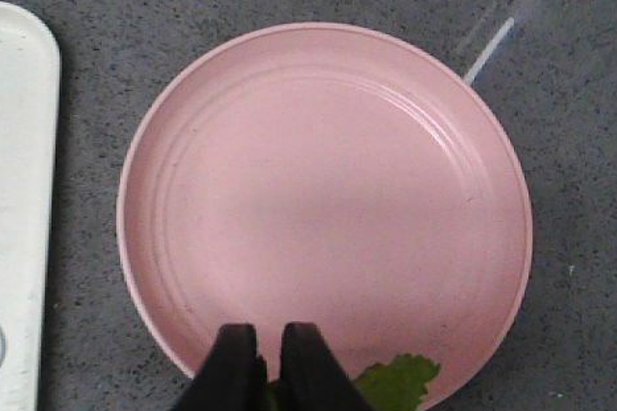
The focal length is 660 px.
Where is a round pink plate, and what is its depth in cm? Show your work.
Position in the image: (319, 176)
Opposite edges: (122, 179), (530, 236)
Span in pixels = √((530 - 122)² + (236 - 179)²) = 412 px
Actual span ≈ 19.9 cm
Distance from the camera = focal length × actual span / span in pixels = 660 × 19.9 / 412 = 31.9 cm
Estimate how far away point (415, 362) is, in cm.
19.0
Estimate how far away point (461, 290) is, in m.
0.328
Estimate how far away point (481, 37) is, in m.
0.383
